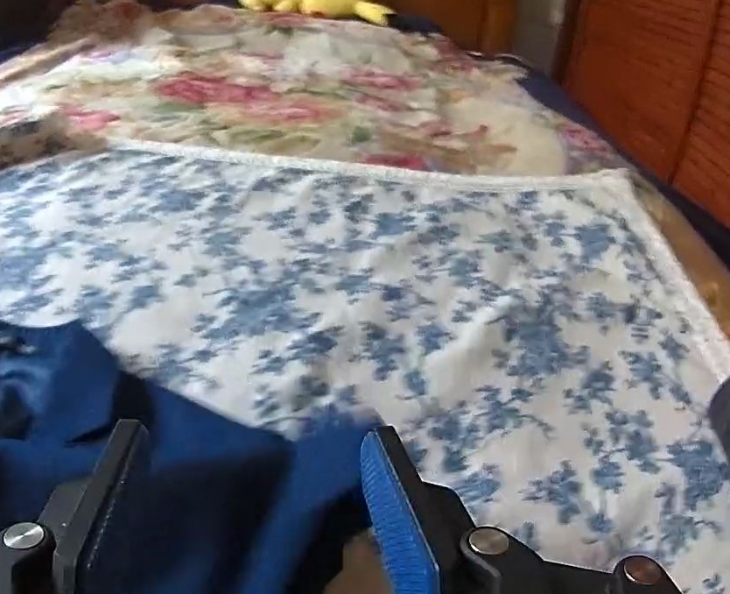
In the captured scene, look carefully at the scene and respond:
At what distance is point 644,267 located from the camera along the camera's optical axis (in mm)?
515

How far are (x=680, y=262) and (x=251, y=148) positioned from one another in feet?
1.819

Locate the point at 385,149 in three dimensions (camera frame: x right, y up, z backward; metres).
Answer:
(0.033, 0.207, -0.746)

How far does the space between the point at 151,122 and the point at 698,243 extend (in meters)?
0.782

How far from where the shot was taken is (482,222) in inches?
23.09

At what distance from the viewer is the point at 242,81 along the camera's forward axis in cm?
102.8

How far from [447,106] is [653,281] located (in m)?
0.637

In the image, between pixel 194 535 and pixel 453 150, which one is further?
pixel 453 150

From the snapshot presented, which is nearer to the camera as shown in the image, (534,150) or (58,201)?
(58,201)

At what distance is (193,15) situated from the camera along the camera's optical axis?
135.4 centimetres

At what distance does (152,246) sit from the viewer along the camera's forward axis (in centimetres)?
46.6

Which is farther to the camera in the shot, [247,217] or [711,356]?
[247,217]

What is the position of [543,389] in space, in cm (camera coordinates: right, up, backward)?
(13.6, -6.8, -38.7)

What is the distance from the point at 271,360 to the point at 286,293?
8.2 cm

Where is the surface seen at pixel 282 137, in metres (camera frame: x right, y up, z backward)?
(-0.114, 0.231, -0.748)

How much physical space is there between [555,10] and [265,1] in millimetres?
1073

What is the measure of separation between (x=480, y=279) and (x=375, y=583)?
1.016 feet

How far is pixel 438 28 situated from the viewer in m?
1.535

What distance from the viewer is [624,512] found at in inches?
11.57

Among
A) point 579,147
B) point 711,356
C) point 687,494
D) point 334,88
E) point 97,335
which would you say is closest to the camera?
point 687,494

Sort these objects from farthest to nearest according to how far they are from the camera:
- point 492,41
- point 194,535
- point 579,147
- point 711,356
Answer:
point 492,41 > point 579,147 > point 711,356 > point 194,535

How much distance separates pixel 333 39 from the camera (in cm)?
134.2

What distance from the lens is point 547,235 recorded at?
0.584 m
